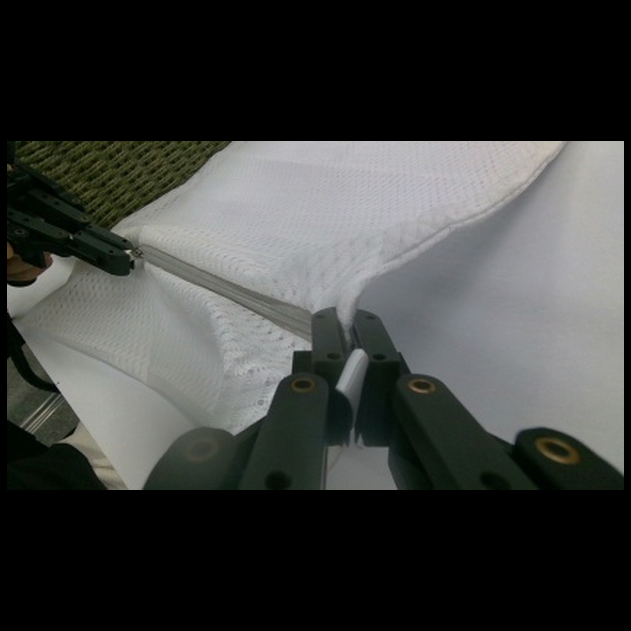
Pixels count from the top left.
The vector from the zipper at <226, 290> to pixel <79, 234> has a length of 139 mm.
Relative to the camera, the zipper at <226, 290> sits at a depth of 195 mm.
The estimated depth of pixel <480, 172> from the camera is 253 mm.
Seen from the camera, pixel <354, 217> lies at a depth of 268 mm.
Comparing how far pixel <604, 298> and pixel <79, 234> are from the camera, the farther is pixel <79, 234>.
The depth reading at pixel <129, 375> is 235 mm.
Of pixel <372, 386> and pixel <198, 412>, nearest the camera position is pixel <372, 386>.
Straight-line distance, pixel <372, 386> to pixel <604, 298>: 165 mm.
